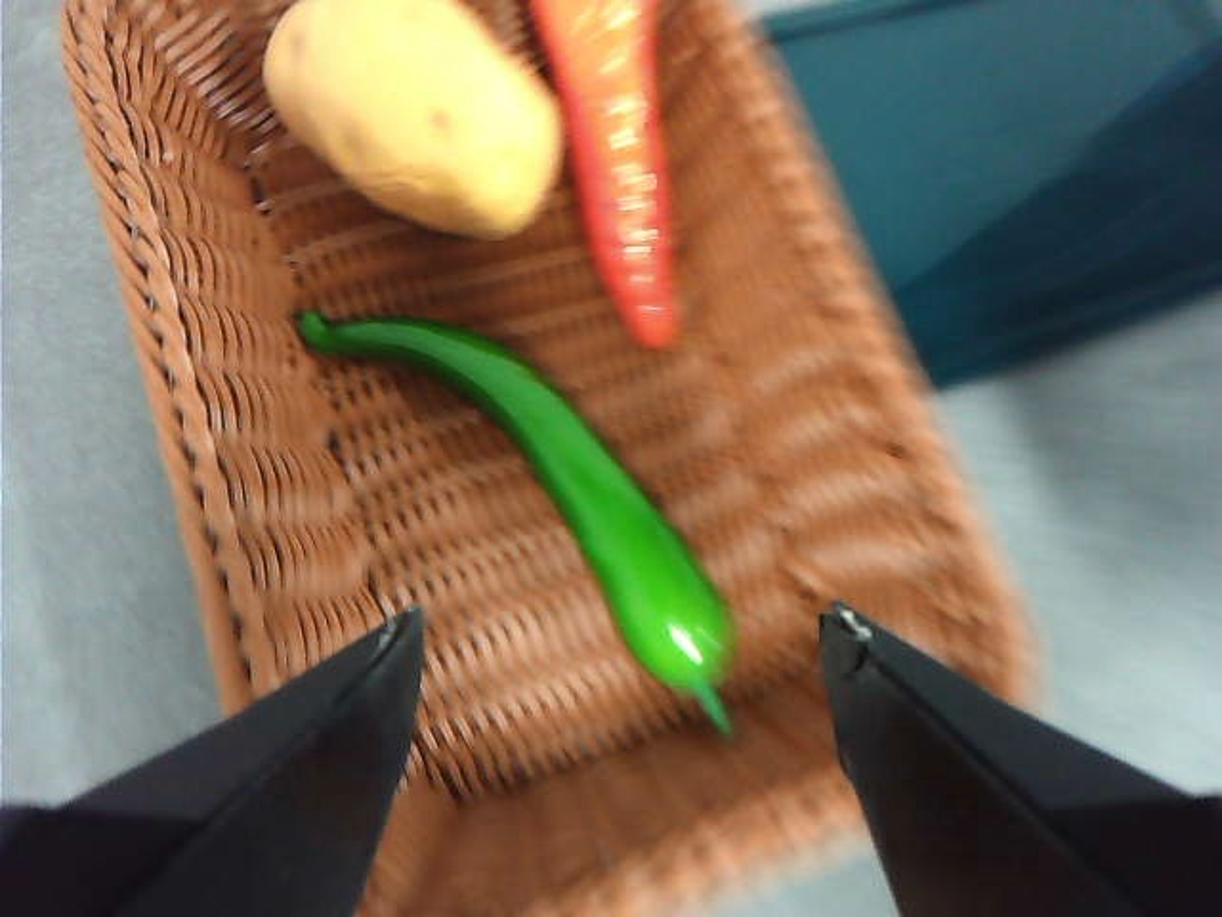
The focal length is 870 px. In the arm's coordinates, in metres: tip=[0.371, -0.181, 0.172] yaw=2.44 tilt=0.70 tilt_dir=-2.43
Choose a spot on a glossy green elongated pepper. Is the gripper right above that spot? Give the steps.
Glossy green elongated pepper: at (556, 469)
Where the gripper would land: (565, 698)
Gap right in the image ≈ -0.006 m
Gap up in the image ≈ 0.064 m
Image right, in the arm's axes = (cos(yaw), sin(yaw)) = (cos(2.44), sin(2.44)) = (-0.764, 0.645)
Image up, in the arm's axes = (-sin(yaw), cos(yaw)) = (-0.645, -0.764)
Move = gap right × image right + gap up × image up = -0.006 × (-0.764, 0.645) + 0.064 × (-0.645, -0.764) = (-0.037, -0.053) m
Goal = tip + move = (0.371, -0.181) + (-0.037, -0.053) = (0.334, -0.234) m
Distance to move = √((-0.037)² + (-0.053)²) = 0.065 m
Lined up (within 0.02 m)? 0.065 ≥ 0.02, so no
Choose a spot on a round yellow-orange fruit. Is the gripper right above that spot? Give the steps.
Round yellow-orange fruit: at (411, 113)
Where the gripper would land: (565, 698)
Gap right in the image ≈ -0.052 m
Gap up in the image ≈ 0.160 m
Image right, in the arm's axes = (cos(yaw), sin(yaw)) = (cos(2.44), sin(2.44)) = (-0.764, 0.645)
Image up, in the arm's axes = (-sin(yaw), cos(yaw)) = (-0.645, -0.764)
Move = gap right × image right + gap up × image up = -0.052 × (-0.764, 0.645) + 0.160 × (-0.645, -0.764) = (-0.063, -0.156) m
Goal = tip + move = (0.371, -0.181) + (-0.063, -0.156) = (0.308, -0.337) m
Distance to move = √((-0.063)² + (-0.156)²) = 0.168 m
Lined up (within 0.02 m)? 0.168 ≥ 0.02, so no
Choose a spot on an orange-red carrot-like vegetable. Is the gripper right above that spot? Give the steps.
Orange-red carrot-like vegetable: at (621, 161)
Where the gripper would land: (565, 698)
Gap right in the image ≈ 0.013 m
Gap up in the image ≈ 0.166 m
Image right, in the arm's axes = (cos(yaw), sin(yaw)) = (cos(2.44), sin(2.44)) = (-0.764, 0.645)
Image up, in the arm's axes = (-sin(yaw), cos(yaw)) = (-0.645, -0.764)
Move = gap right × image right + gap up × image up = 0.013 × (-0.764, 0.645) + 0.166 × (-0.645, -0.764) = (-0.117, -0.118) m
Goal = tip + move = (0.371, -0.181) + (-0.117, -0.118) = (0.254, -0.299) m
Distance to move = √((-0.117)² + (-0.118)²) = 0.166 m
Lined up (within 0.02 m)? 0.166 ≥ 0.02, so no
